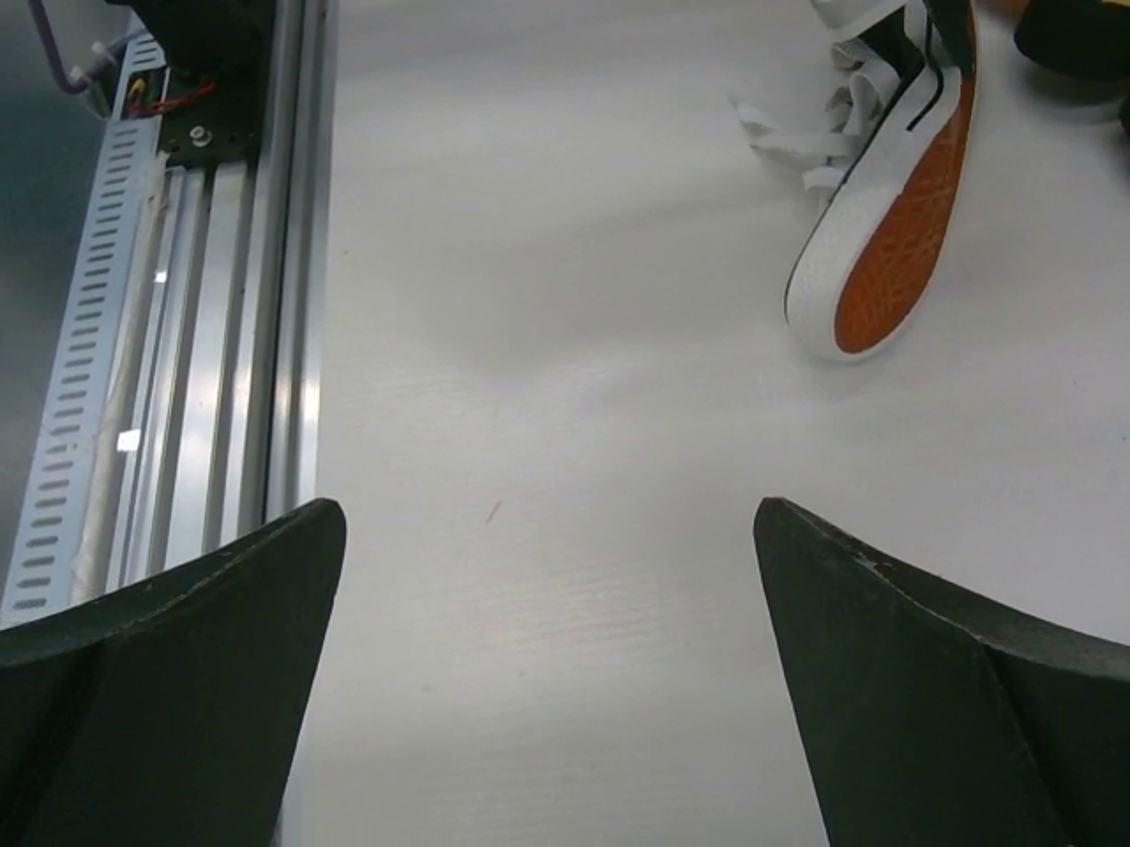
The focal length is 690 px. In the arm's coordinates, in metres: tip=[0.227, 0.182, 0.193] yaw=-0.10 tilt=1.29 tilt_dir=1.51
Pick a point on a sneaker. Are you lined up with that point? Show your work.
Sneaker: at (885, 159)
Going straight down, the gripper lands at: (593, 633)
Offset right in the picture ≈ 0.133 m
Offset up in the picture ≈ 0.184 m
Picture right, in the arm's axes = (cos(yaw), sin(yaw)) = (cos(-0.10), sin(-0.10)) = (0.995, -0.100)
Picture up, in the arm's axes = (-sin(yaw), cos(yaw)) = (0.100, 0.995)
Move = offset right × picture right + offset up × picture up = 0.133 × (0.995, -0.100) + 0.184 × (0.100, 0.995) = (0.151, 0.170) m
Goal = tip + move = (0.227, 0.182) + (0.151, 0.170) = (0.378, 0.352) m
Length of the move = √(0.151² + 0.170²) = 0.227 m
Lined up (within 0.02 m)? 0.227 ≥ 0.02, so no
